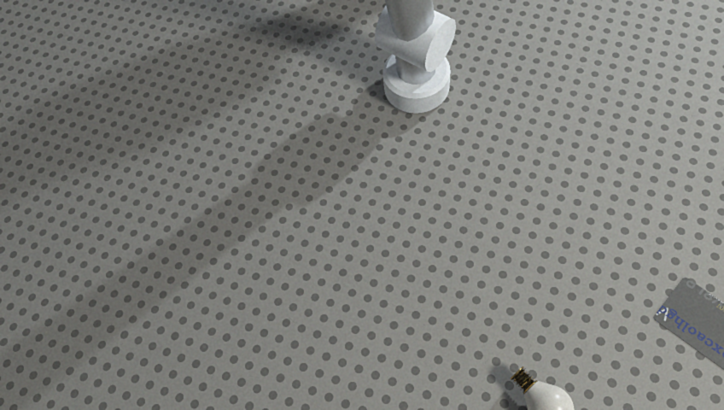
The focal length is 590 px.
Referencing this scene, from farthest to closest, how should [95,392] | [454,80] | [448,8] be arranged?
1. [448,8]
2. [454,80]
3. [95,392]

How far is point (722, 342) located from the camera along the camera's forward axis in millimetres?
528

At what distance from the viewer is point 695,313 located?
541mm

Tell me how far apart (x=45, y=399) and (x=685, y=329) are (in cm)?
59.9

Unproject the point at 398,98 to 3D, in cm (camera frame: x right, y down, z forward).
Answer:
(4.0, -11.7, 65.3)

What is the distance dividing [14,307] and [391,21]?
481mm

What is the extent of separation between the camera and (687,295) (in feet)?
1.801

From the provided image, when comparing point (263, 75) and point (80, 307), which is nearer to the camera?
point (80, 307)

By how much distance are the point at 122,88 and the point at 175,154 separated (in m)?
0.129

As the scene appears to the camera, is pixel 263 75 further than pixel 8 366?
Yes

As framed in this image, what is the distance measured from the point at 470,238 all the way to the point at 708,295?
22.1cm

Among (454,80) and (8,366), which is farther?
(454,80)

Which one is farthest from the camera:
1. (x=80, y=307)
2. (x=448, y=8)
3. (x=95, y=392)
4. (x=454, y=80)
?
(x=448, y=8)

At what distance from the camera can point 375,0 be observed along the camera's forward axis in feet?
2.473

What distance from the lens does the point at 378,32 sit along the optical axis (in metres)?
0.596

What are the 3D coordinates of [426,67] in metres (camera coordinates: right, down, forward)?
(0.064, -0.138, 0.593)

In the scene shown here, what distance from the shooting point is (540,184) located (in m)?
0.616

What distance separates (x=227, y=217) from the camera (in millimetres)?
635

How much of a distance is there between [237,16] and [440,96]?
0.297 metres

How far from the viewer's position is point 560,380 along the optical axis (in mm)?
528

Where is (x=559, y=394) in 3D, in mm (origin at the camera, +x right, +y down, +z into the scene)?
(163, 156, 491)

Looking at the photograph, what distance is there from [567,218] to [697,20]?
0.307 meters

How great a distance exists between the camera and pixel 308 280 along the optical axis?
0.594 m
